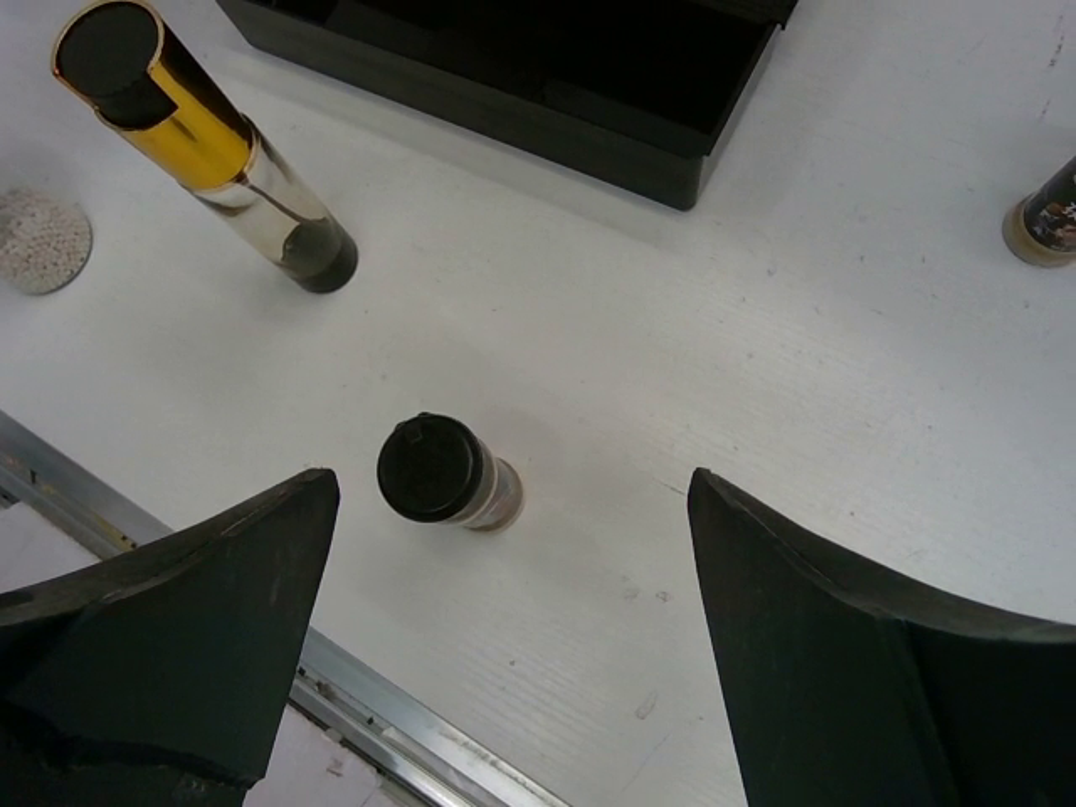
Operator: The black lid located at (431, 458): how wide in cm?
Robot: 4.0cm
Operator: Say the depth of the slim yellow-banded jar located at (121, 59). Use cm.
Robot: 22.6cm
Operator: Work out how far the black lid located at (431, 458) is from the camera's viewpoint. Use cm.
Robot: 24.7cm
